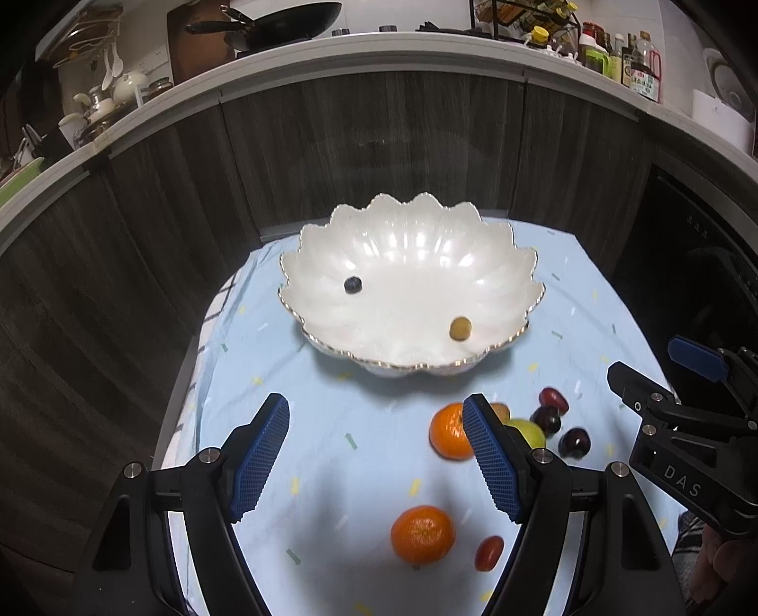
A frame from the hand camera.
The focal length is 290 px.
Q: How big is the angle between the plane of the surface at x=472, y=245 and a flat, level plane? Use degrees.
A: 52 degrees
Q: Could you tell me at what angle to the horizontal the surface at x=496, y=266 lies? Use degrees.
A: 53 degrees
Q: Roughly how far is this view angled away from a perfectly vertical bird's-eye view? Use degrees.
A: 44 degrees
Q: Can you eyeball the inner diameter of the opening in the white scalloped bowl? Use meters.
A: 0.269 m
